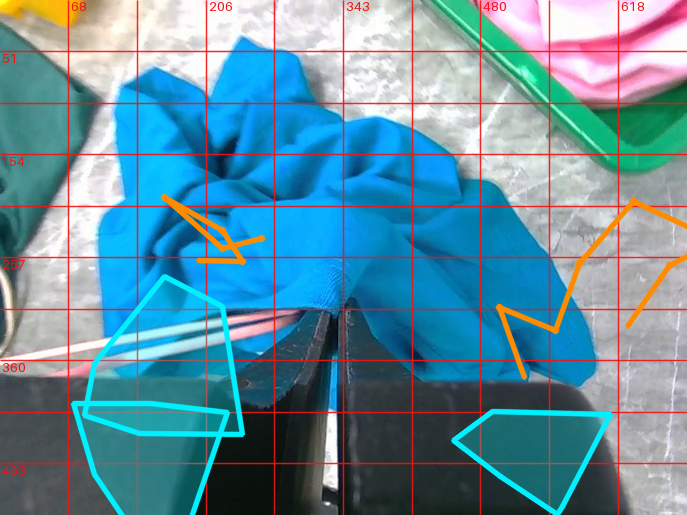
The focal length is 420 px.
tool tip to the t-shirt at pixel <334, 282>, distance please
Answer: approximately 13 millimetres
